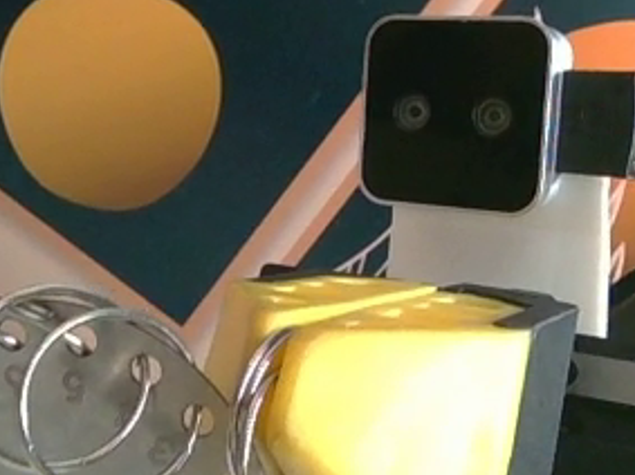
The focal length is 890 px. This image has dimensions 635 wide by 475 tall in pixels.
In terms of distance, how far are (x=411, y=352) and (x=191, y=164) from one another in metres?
0.593

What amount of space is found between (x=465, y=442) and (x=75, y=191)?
0.631m

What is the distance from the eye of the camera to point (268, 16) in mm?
667

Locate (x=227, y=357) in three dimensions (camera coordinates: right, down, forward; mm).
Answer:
(-12, 17, 124)

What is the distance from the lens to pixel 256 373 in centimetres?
11.0

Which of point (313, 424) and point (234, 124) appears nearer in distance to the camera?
point (313, 424)

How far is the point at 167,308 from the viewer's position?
2.363 feet

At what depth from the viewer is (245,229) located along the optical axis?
2.302 ft

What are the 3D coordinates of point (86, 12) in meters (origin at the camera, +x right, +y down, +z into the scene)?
(-0.177, -0.173, 0.680)

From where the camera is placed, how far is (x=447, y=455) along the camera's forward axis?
0.116 metres

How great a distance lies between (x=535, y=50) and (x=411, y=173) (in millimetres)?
37

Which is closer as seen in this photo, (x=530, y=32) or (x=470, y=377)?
(x=470, y=377)

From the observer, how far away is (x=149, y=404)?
0.375ft

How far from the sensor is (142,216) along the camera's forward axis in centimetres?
70.7

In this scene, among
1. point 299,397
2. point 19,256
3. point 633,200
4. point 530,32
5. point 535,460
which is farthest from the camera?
point 19,256

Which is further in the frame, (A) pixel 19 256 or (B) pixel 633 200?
(A) pixel 19 256

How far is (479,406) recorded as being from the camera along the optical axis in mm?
120

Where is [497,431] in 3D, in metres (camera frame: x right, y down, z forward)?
(0.024, 0.026, 0.120)

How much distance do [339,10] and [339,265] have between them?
0.196m

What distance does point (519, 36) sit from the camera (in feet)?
0.603

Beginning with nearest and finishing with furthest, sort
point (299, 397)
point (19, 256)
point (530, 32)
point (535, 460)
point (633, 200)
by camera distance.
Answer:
1. point (299, 397)
2. point (535, 460)
3. point (530, 32)
4. point (633, 200)
5. point (19, 256)

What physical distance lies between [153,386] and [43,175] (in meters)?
0.630

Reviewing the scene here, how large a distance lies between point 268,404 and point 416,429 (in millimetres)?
20
